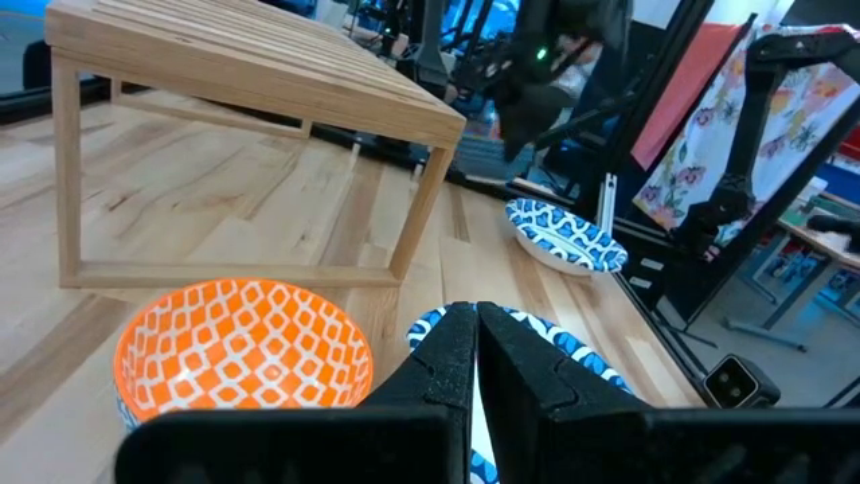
the orange bowl seen at column 242, row 352 gripper-relative location (millimeters): 125 to the left, 92 down and 124 forward
